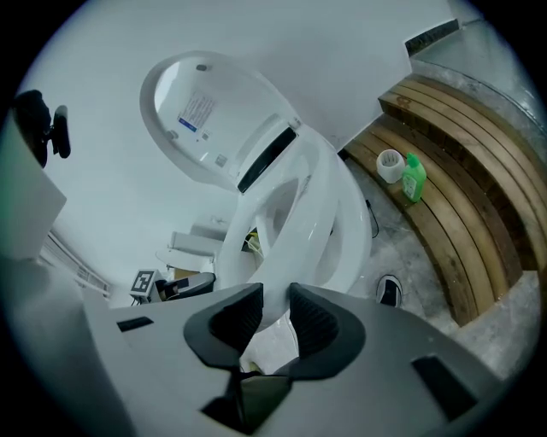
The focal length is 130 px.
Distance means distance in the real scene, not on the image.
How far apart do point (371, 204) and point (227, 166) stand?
28.28 inches

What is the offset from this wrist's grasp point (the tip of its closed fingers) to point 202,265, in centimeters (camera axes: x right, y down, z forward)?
(-60.7, 33.8, 86.2)

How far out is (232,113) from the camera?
1.148 ft

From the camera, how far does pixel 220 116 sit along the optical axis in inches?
13.96

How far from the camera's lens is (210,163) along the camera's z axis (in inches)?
19.07

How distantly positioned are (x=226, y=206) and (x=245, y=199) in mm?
400

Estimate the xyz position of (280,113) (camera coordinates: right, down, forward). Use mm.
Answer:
(18, -347, 354)

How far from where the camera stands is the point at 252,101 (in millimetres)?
326

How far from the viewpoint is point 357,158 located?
587 millimetres

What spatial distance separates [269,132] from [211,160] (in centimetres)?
26.0

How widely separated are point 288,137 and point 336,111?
0.399 m

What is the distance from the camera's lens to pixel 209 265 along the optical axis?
914 mm

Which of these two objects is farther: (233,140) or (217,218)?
(217,218)

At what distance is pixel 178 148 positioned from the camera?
1.365 feet

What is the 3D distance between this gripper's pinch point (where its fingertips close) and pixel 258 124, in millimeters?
477

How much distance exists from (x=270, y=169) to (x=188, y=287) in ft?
1.353

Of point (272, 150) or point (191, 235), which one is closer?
point (272, 150)

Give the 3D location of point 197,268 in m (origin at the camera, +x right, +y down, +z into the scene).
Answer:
(-0.675, 0.429, 0.992)

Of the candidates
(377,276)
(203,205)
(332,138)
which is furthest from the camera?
(203,205)

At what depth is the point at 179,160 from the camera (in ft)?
1.392

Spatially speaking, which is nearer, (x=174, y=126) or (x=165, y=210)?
(x=174, y=126)

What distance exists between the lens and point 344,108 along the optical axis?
48.1 cm

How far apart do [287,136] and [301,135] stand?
0.141 ft

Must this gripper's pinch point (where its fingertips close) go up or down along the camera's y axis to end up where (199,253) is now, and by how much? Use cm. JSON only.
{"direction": "down", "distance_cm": 20.7}

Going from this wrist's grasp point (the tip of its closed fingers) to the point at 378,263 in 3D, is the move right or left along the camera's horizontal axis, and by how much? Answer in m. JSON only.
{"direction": "right", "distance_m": 0.485}

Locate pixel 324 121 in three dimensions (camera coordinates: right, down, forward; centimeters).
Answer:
(24.6, -49.1, 53.2)

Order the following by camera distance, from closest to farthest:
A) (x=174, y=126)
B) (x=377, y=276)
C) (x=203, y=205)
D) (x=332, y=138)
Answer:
(x=174, y=126)
(x=377, y=276)
(x=332, y=138)
(x=203, y=205)
